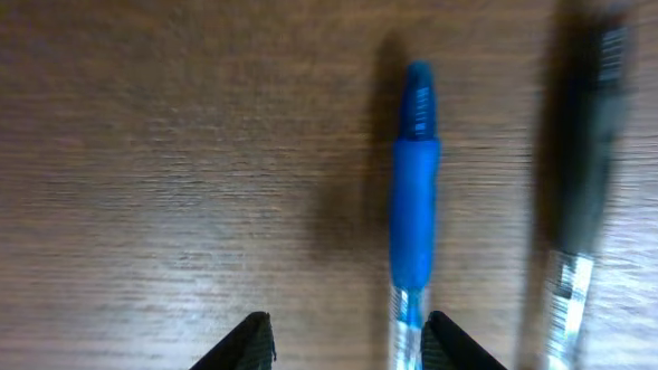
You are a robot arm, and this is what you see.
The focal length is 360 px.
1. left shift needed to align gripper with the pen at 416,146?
no
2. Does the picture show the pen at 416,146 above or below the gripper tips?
above
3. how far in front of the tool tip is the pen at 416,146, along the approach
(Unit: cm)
around 0.9 cm
